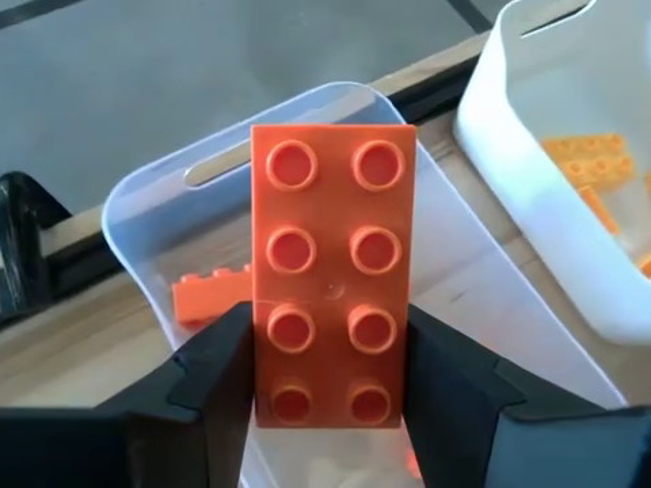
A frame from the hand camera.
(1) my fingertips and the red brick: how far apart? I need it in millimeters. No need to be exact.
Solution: That's about 26 mm.
